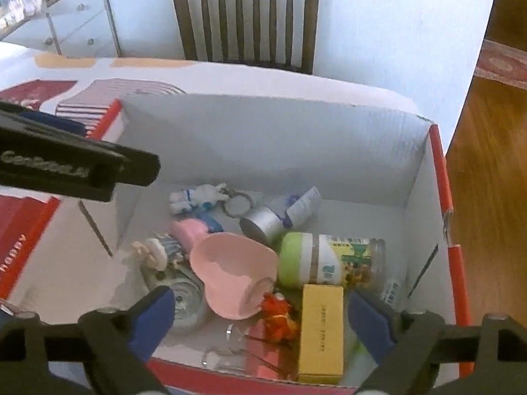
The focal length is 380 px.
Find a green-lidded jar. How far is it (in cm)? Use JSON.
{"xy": [350, 263], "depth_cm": 27.4}
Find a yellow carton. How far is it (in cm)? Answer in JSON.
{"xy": [320, 340], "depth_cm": 24.6}
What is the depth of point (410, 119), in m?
0.284
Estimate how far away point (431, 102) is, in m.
1.189
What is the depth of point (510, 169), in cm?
146.8
